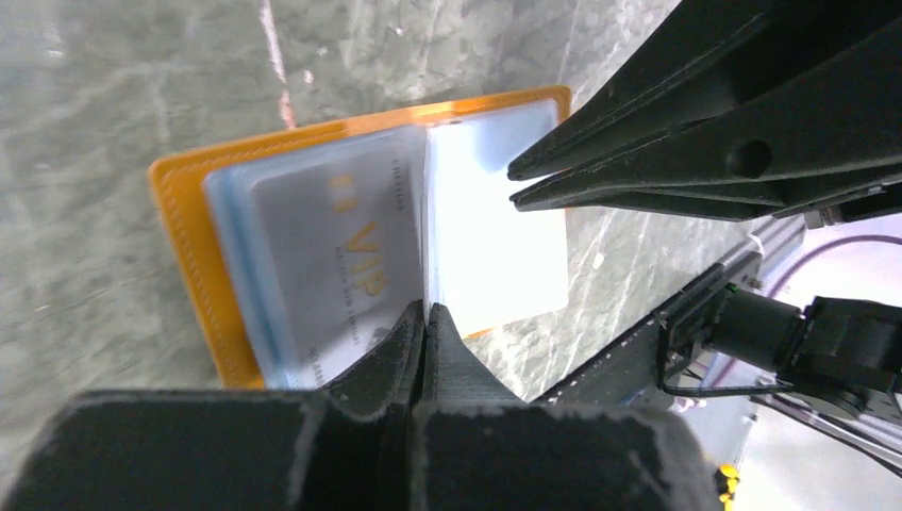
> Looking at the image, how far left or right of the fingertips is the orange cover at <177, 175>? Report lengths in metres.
0.067 m to the left.
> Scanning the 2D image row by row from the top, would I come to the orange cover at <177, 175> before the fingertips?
Yes.
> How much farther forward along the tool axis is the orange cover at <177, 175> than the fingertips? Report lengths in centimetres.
1.3 cm.
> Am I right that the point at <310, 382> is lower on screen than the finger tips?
Yes.
